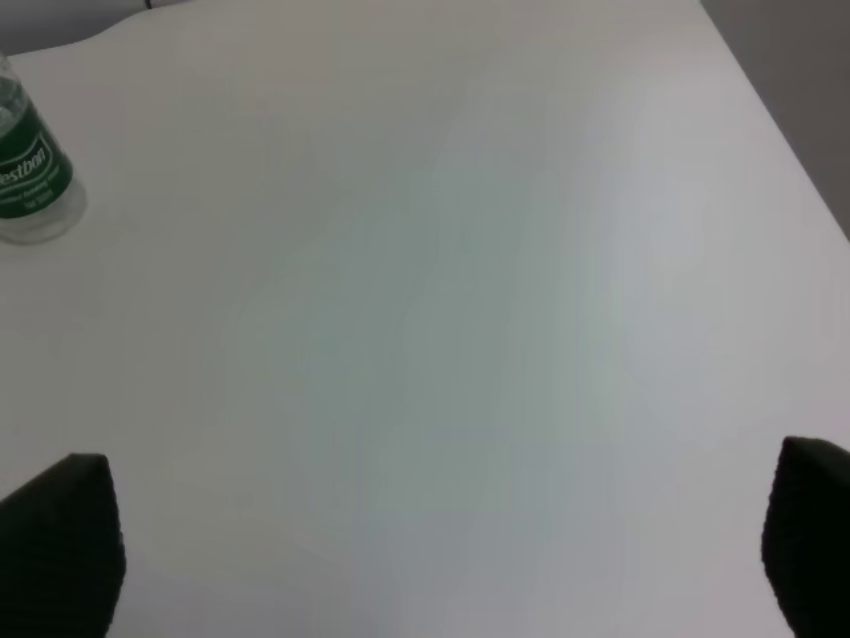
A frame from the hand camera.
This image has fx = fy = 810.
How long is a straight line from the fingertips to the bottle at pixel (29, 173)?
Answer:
334 mm
